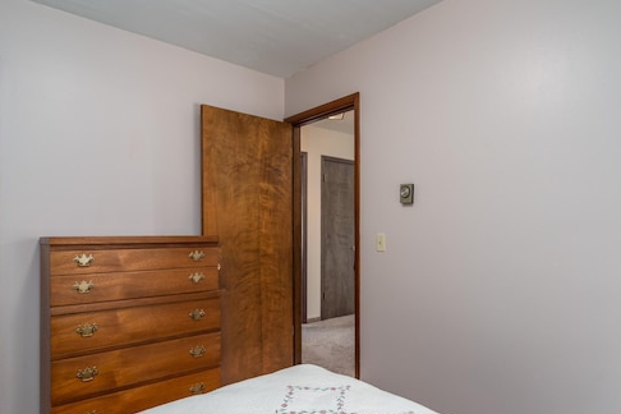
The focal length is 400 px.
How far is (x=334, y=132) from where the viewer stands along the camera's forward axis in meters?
5.25

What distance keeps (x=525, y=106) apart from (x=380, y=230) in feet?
3.66

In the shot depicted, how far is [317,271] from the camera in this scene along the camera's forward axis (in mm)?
5004

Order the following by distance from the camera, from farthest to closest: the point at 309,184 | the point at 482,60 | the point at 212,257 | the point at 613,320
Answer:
the point at 309,184, the point at 212,257, the point at 482,60, the point at 613,320

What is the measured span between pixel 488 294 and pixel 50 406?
2.27 metres

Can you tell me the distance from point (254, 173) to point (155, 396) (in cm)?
168

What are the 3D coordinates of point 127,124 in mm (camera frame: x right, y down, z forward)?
(-1199, -536, 2775)

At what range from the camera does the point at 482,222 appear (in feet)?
6.65

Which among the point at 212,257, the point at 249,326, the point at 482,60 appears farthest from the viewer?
the point at 249,326

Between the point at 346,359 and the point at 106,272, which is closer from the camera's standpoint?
the point at 106,272

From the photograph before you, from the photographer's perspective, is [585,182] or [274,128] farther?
[274,128]

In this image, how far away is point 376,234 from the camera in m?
2.62

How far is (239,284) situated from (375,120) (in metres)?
1.56

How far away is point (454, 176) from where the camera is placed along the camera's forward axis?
2.18 meters

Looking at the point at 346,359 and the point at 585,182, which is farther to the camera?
the point at 346,359

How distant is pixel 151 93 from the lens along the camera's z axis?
2.88 meters

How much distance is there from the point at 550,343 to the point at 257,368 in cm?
213

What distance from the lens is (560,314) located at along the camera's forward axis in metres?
1.70

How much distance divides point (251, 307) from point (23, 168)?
5.50ft

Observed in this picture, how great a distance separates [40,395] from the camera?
2380 millimetres

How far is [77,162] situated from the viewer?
258 cm

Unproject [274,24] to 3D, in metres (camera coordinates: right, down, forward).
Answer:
(-0.22, -1.14, 2.62)

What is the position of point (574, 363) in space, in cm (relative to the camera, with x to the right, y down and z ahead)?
(116, 69, 164)
